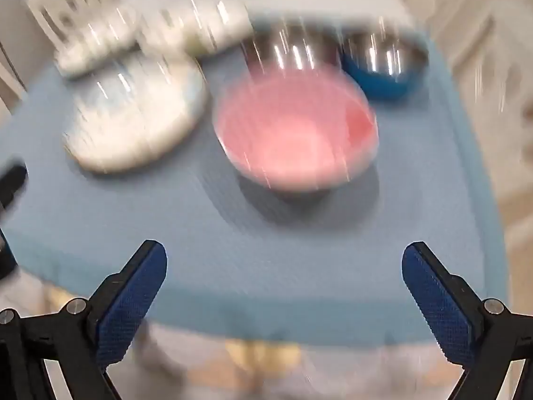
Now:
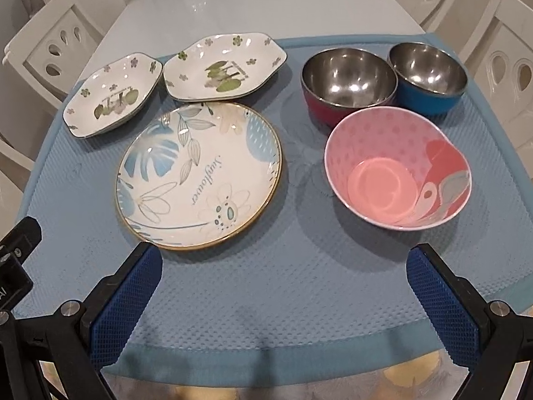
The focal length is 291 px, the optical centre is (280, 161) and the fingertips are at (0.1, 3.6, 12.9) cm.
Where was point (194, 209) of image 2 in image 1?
[119, 142]
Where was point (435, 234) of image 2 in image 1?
[341, 211]
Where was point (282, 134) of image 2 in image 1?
[220, 95]
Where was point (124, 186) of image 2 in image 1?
[79, 117]
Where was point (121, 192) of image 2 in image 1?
[74, 120]
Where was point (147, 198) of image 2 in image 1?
[91, 128]
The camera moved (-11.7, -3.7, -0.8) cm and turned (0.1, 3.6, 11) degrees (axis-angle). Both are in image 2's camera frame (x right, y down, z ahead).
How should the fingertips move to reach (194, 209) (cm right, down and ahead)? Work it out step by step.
Same point in image 1: (119, 142)
Lens distortion: too large to triangulate
Depth by eye ~ 30.2 cm
Right of the camera ~ -9.4 cm
Down from the camera ~ 5.2 cm
Offset = (right, down, depth) - fingertips = (-9.4, 5.2, 30.2) - (0.1, 3.6, 12.9) = (-9.5, 1.6, 17.3) cm
Would closing now pinch that exact spot? no
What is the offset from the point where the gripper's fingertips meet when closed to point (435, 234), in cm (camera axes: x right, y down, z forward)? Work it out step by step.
Same point in image 1: (341, 211)
Lens distortion: too large to triangulate
Depth by eye ~ 27.2 cm
Right of the camera ~ 16.4 cm
Down from the camera ~ 7.7 cm
Offset = (right, down, depth) - fingertips = (16.4, 7.7, 27.2) - (0.1, 3.6, 12.9) = (16.3, 4.1, 14.3) cm
Would closing now pinch that exact spot? no
